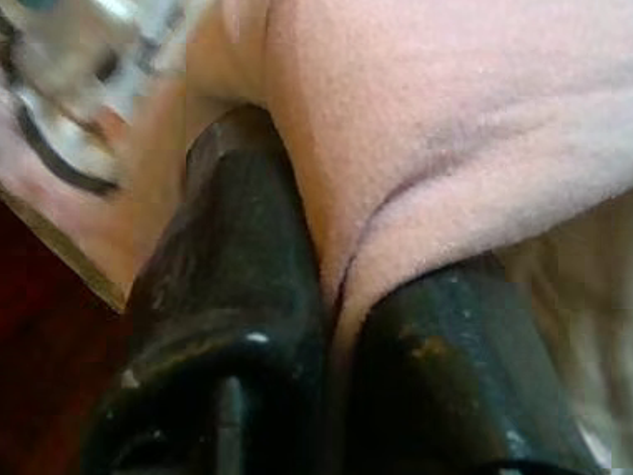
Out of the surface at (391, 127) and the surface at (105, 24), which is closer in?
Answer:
surface at (391, 127)
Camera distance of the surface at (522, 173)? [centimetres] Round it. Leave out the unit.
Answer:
6
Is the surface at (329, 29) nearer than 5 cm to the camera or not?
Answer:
No
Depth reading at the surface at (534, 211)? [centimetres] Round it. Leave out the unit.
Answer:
6
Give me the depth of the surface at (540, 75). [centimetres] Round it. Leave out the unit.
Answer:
7
